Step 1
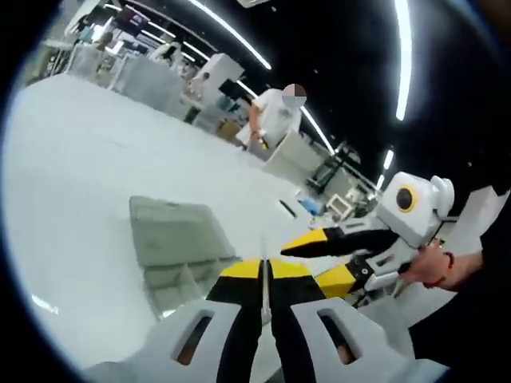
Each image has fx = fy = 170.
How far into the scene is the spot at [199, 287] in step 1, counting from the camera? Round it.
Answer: 0.2 meters.
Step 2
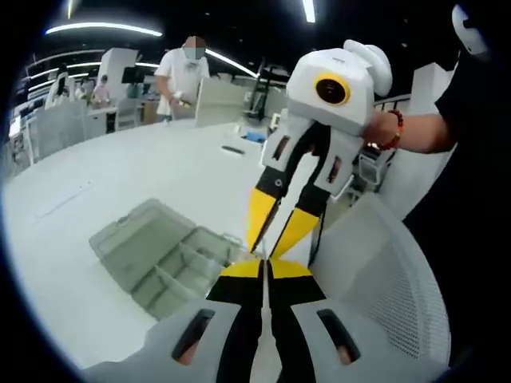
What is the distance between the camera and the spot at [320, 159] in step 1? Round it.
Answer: 1.7 meters.
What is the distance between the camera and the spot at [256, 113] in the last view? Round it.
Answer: 1.9 meters.
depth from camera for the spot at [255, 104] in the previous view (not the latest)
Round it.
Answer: 1.5 meters.
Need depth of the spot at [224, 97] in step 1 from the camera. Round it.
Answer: 3.3 meters.
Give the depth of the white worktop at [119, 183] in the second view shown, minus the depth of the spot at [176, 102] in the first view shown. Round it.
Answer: -0.7 meters.
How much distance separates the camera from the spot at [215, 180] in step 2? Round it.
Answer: 0.5 meters.
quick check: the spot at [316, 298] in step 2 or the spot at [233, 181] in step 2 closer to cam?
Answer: The spot at [316, 298] in step 2.
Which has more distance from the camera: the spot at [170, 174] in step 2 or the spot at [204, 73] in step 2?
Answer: The spot at [204, 73] in step 2.
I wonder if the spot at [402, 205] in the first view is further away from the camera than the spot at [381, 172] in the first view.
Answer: No.
